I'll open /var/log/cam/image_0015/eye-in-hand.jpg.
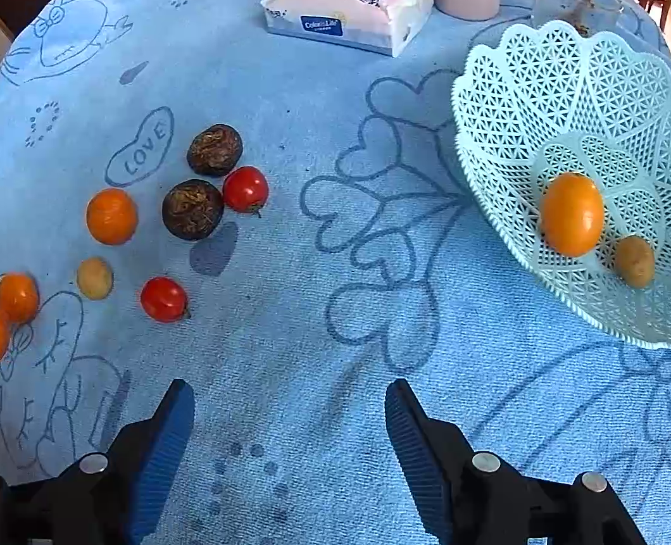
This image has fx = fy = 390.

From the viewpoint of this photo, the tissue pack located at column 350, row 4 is twenty-four centimetres away.
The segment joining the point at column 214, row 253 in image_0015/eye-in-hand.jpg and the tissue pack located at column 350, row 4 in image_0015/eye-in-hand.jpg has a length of twenty-one centimetres.
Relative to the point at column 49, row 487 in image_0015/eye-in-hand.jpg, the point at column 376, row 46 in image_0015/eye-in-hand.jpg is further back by twenty-one centimetres.
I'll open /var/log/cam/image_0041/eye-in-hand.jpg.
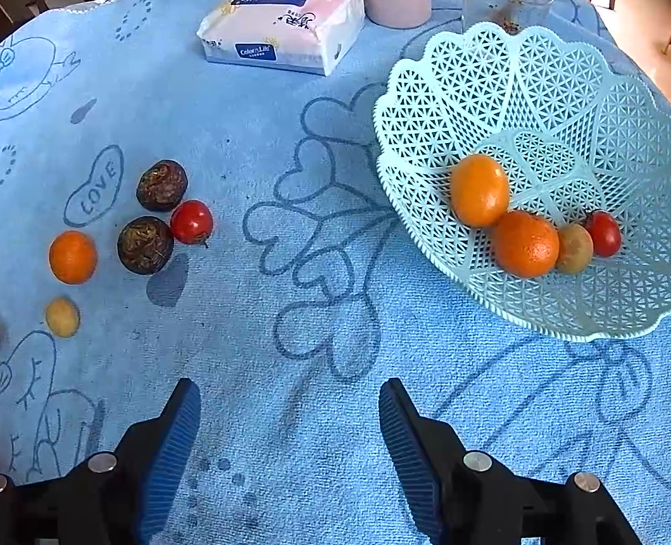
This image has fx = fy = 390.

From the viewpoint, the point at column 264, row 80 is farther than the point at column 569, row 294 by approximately ten centimetres.
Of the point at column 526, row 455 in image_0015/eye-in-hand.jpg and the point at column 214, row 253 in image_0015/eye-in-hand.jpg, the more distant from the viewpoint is the point at column 214, row 253 in image_0015/eye-in-hand.jpg.
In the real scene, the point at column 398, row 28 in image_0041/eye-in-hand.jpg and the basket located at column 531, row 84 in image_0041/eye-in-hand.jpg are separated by fourteen centimetres, point to point.
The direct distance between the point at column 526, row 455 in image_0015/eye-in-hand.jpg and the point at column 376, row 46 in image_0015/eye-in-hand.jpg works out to twenty-nine centimetres.
